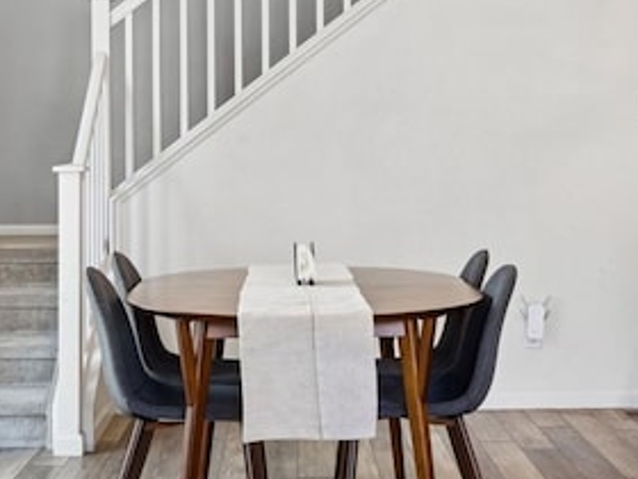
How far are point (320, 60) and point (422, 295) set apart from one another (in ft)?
6.93

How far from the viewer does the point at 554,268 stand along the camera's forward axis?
5016mm

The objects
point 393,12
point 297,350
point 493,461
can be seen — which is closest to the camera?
point 297,350

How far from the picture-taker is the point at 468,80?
4.97 m

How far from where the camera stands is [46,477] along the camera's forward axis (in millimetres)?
4016

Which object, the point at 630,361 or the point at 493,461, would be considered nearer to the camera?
the point at 493,461

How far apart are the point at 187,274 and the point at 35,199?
2572 millimetres

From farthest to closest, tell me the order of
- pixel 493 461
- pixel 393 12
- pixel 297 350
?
pixel 393 12 → pixel 493 461 → pixel 297 350

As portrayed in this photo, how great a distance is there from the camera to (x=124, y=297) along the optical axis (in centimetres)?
336

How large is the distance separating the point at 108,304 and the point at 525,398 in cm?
268

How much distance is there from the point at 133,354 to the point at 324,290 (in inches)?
22.6

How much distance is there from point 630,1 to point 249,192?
200 centimetres

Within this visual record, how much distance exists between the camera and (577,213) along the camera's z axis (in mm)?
5001

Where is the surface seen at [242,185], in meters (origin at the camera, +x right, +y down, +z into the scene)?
(-0.35, -0.25, 5.02)

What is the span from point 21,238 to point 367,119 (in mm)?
1955

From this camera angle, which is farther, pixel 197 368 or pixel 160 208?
pixel 160 208

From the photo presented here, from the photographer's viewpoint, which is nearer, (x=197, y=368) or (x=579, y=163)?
(x=197, y=368)

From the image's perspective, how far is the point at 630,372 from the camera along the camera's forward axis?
16.6 ft

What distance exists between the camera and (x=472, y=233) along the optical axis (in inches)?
197

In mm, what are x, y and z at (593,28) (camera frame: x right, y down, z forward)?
(1292, -991, 4956)

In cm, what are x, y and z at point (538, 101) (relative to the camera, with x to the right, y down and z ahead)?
(103, -65, 498)

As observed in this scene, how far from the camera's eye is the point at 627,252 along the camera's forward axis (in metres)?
5.01

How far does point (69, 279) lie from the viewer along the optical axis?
4382mm
